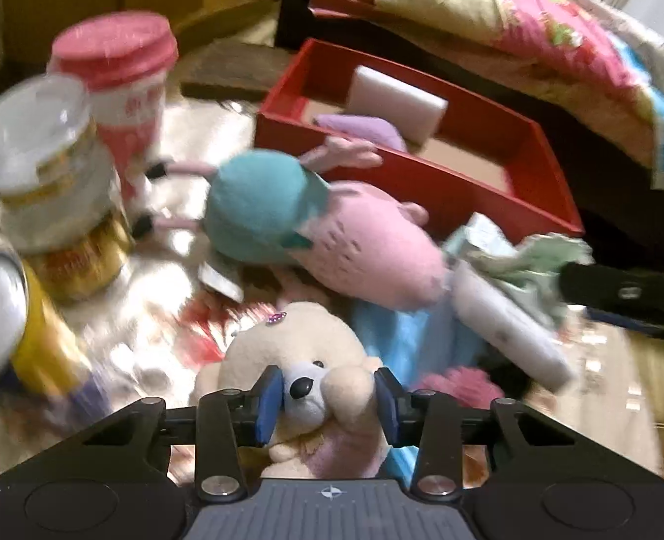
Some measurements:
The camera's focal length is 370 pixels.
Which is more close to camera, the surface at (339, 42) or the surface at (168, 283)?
The surface at (168, 283)
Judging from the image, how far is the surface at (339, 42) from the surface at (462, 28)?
About 0.181 meters
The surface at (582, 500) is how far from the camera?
About 0.045 meters
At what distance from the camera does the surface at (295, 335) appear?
About 0.142 meters
